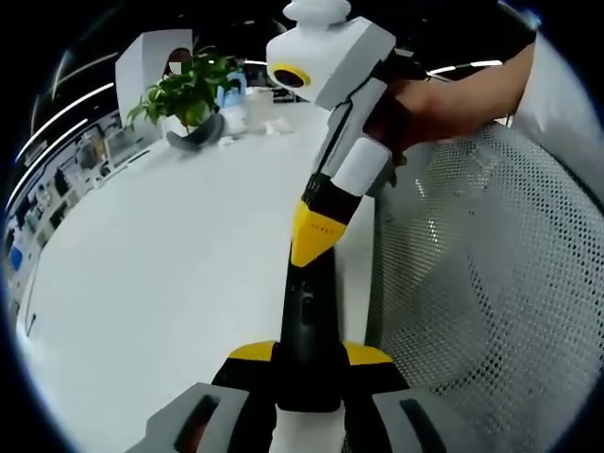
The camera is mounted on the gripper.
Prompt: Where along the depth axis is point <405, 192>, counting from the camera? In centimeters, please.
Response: 20.9 cm.

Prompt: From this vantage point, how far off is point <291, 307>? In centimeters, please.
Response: 13.2 cm.

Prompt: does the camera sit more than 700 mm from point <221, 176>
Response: No.

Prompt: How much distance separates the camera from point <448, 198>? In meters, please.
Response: 0.151 m.

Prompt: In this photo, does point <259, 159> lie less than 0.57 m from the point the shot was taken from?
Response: Yes.

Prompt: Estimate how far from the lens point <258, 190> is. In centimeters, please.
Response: 26.5 cm.

